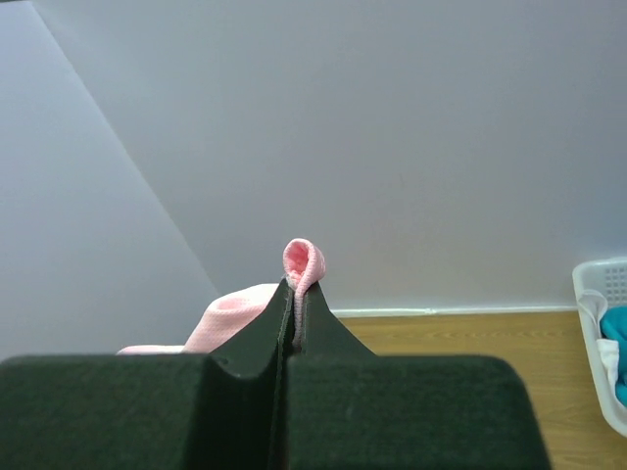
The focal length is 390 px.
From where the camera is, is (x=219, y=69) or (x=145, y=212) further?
(x=145, y=212)

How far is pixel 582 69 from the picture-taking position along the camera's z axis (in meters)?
0.533

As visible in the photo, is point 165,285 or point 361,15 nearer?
point 361,15

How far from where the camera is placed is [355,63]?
63.8 cm

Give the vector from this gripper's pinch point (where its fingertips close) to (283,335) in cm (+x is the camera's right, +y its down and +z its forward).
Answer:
(-0.2, 0.4, -5.8)

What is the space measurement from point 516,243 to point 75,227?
0.923m

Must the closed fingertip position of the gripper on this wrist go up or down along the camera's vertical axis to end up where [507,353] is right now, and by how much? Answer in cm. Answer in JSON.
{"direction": "down", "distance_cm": 20.0}

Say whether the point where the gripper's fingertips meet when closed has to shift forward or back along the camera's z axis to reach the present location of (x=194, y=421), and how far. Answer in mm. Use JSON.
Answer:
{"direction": "back", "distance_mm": 116}

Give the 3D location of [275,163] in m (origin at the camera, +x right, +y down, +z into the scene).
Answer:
(-0.086, -0.158, 0.823)

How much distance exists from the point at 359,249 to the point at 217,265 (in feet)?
1.479

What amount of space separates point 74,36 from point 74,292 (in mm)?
548

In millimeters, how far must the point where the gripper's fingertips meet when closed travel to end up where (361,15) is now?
576

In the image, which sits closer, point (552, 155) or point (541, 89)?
point (541, 89)

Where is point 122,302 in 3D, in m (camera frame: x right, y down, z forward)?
(-0.465, 0.156, 0.919)

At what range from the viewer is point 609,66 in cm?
52.1

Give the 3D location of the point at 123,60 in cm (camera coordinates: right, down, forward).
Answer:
(-40.5, -37.3, 80.2)

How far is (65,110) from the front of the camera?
850mm

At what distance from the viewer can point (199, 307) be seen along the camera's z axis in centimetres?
111.8

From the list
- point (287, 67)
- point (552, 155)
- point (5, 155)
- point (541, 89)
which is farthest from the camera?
point (5, 155)

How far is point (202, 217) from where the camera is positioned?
3.330 feet

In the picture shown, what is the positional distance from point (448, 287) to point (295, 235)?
0.369 meters

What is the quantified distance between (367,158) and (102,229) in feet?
2.088

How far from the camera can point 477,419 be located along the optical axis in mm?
30

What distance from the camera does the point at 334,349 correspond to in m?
0.081

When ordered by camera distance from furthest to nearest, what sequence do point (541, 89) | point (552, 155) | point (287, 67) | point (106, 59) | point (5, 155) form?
point (106, 59) > point (5, 155) > point (287, 67) > point (552, 155) > point (541, 89)

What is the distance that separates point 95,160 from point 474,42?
0.833 metres

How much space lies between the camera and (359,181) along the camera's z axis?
2.544 feet
